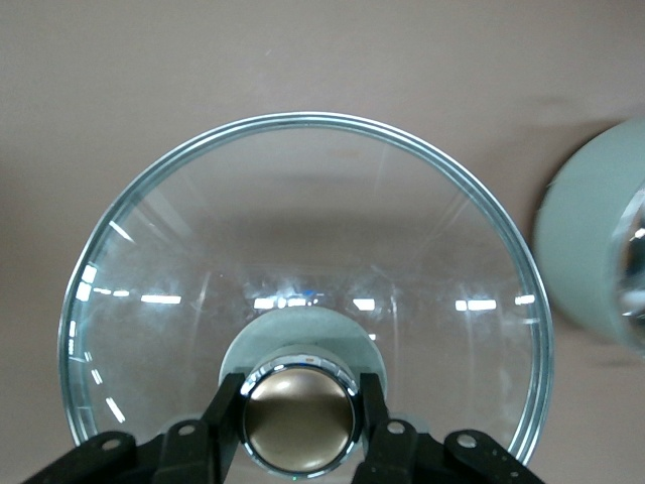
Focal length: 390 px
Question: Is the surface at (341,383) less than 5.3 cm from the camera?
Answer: no

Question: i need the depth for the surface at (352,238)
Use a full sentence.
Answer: The camera sees the surface at (352,238) at a depth of 39.9 cm.

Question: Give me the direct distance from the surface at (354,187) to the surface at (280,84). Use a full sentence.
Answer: distance from the surface at (354,187) to the surface at (280,84) is roughly 13.4 cm

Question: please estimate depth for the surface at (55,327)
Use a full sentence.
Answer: The surface at (55,327) is at a depth of 45.0 cm.

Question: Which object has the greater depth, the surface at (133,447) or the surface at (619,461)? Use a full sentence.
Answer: Between the surface at (619,461) and the surface at (133,447), the one that lies farther from the camera is the surface at (619,461).

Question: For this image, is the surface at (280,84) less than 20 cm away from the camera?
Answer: no

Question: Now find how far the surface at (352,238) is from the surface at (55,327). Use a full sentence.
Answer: The distance separating the surface at (55,327) and the surface at (352,238) is roughly 35.9 cm.

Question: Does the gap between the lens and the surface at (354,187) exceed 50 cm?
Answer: no

